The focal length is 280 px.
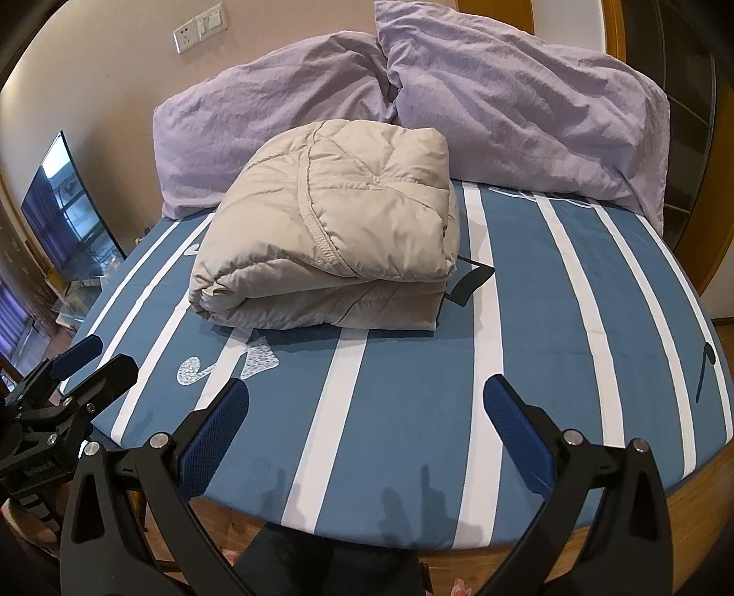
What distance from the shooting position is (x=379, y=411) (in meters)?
0.225

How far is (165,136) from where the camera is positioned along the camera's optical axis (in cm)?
49.1

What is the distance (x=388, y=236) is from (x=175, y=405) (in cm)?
28.6

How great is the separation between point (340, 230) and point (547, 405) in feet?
0.762

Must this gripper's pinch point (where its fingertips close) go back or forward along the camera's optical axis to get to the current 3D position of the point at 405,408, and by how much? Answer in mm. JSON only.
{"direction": "forward", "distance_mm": 95}

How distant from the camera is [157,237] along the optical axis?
545 mm

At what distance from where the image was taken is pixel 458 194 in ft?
1.450

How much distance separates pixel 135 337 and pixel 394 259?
40.4 centimetres

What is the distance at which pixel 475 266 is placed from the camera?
0.323 m

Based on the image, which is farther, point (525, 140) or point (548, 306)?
point (525, 140)

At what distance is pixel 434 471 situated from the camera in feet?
0.601

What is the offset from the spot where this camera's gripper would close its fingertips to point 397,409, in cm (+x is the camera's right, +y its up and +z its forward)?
(2.5, -5.7, 9.5)

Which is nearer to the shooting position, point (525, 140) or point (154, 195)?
point (525, 140)

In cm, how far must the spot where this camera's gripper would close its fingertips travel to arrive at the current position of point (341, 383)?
12.8

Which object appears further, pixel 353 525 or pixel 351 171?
pixel 351 171

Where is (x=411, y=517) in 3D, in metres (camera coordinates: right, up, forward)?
(0.033, -0.163, 0.161)

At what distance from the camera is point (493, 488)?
164 millimetres

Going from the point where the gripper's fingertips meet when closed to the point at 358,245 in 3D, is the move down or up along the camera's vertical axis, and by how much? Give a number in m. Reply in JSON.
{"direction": "up", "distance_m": 0.076}

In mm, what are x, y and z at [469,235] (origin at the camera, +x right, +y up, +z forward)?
(139, 84, 363)

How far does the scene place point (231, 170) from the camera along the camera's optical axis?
500 mm

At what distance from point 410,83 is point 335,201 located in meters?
0.334

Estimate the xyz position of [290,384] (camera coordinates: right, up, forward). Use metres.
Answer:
(-0.072, -0.083, 0.253)

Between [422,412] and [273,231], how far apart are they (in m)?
0.195

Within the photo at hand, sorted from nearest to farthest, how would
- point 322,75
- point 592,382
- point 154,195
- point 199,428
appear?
point 199,428, point 592,382, point 322,75, point 154,195

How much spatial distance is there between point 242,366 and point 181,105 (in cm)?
62.4

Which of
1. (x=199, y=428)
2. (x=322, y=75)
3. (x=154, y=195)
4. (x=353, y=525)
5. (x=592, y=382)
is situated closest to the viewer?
(x=199, y=428)

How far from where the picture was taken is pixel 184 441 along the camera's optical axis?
0.064 m
